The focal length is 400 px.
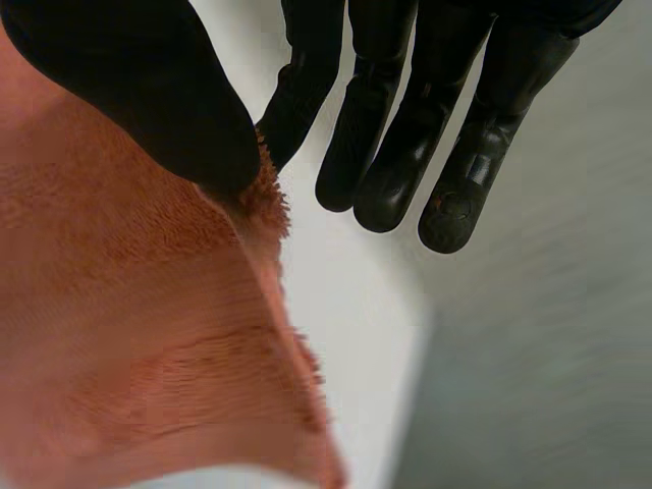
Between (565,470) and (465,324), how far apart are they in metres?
0.347

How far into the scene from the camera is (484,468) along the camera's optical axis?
79.8cm

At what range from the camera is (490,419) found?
75.1 cm

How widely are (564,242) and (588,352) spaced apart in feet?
0.646

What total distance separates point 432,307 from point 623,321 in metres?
0.284

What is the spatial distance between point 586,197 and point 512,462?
53.2 centimetres

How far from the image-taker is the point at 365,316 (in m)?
0.601

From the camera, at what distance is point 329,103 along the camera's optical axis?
63.2 cm

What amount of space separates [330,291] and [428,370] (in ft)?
1.041

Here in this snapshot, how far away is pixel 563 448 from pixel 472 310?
0.318 metres

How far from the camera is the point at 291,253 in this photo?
1.726 ft

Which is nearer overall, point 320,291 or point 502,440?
point 320,291

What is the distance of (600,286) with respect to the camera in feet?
1.958

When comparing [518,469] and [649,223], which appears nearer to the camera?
[649,223]

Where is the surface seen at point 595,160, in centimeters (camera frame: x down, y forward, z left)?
(-10.9, 53.9, -37.0)

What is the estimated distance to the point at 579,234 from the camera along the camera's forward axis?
58.0cm

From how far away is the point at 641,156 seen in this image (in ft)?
1.703

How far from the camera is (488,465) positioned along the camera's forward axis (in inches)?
31.14

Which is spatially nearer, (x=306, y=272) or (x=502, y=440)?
(x=306, y=272)

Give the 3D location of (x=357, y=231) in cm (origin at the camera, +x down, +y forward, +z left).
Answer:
(-1.5, 66.1, -5.7)

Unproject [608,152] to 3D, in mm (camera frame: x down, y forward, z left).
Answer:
(-119, 530, -382)
